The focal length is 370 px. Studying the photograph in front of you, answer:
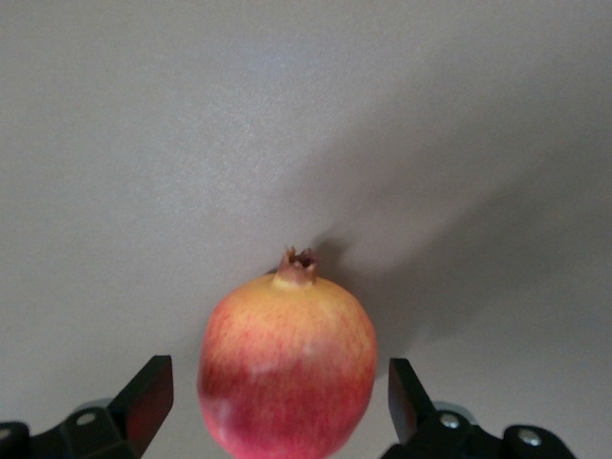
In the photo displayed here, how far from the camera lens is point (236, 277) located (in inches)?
7.58

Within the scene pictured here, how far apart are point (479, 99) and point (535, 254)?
77 millimetres

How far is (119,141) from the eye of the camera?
0.185 m

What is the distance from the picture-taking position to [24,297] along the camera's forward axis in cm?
21.0

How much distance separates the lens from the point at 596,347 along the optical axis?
0.584 ft

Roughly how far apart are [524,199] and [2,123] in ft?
0.864

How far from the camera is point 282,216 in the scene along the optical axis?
183 millimetres

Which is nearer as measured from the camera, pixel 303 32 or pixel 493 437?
pixel 493 437

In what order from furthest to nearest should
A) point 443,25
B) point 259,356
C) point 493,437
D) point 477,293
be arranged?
point 477,293 → point 443,25 → point 259,356 → point 493,437

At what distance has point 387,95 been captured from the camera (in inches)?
6.57

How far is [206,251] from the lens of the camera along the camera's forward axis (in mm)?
191

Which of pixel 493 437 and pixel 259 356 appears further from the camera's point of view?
pixel 259 356

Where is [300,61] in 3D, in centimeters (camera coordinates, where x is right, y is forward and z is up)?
(-0.4, 16.8, 7.7)

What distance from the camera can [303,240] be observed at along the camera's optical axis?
185 millimetres

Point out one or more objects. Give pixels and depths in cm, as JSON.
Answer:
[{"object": "red pomegranate-like fruit", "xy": [287, 373], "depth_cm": 12.6}]

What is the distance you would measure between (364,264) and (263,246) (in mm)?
52

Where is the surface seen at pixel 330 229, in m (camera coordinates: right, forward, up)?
(0.011, 0.182, 0.000)

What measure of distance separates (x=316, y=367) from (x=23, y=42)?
208 mm
